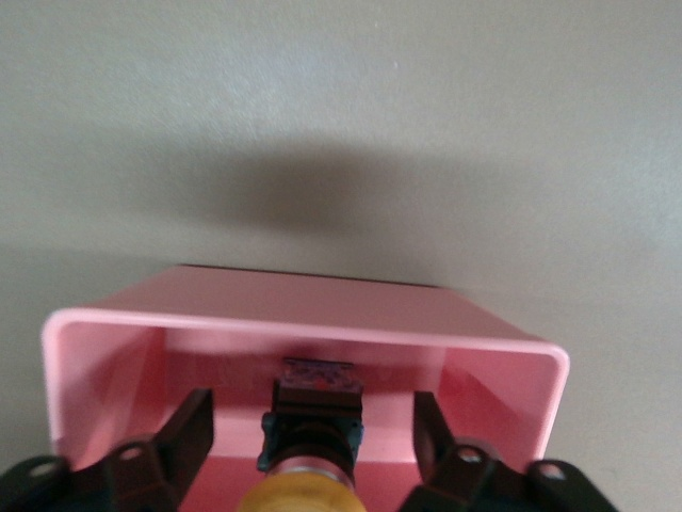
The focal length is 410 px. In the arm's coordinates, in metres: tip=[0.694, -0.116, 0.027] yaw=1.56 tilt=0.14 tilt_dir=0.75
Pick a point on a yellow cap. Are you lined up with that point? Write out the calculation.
Yellow cap: pixel (304, 491)
Going straight down, the gripper lands at: (313, 370)
Error right in the image ≈ -0.005 m
Error up in the image ≈ 0.007 m (measured in the arm's xy plane; from this camera angle, the point appears below the landing spot)
Image right, in the arm's axes = (cos(yaw), sin(yaw)) = (cos(1.56), sin(1.56)) = (0.011, 1.000)
Image up, in the arm's axes = (-sin(yaw), cos(yaw)) = (-1.000, 0.011)
Move = error right · image right + error up · image up = -0.005 · (0.011, 1.000) + 0.007 · (-1.000, 0.011) = (-0.007, -0.005) m
New position = tip + move = (0.694, -0.116) + (-0.007, -0.005) = (0.687, -0.121) m
Distance to move = √((-0.007)² + (-0.005)²) = 0.009 m
Lined up (within 0.02 m)? 0.009 < 0.02, so yes
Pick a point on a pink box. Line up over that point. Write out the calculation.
Pink box: pixel (126, 354)
Going straight down, the gripper lands at: (313, 370)
Error right in the image ≈ -0.065 m
Error up in the image ≈ 0.031 m
Image right, in the arm's axes = (cos(yaw), sin(yaw)) = (cos(1.56), sin(1.56)) = (0.011, 1.000)
Image up, in the arm's axes = (-sin(yaw), cos(yaw)) = (-1.000, 0.011)
Move = error right · image right + error up · image up = -0.065 · (0.011, 1.000) + 0.031 · (-1.000, 0.011) = (-0.032, -0.065) m
New position = tip + move = (0.694, -0.116) + (-0.032, -0.065) = (0.662, -0.181) m
Distance to move = √((-0.032)² + (-0.065)²) = 0.072 m
Lined up before moving (within 0.02 m)? 0.072 ≥ 0.02, so no
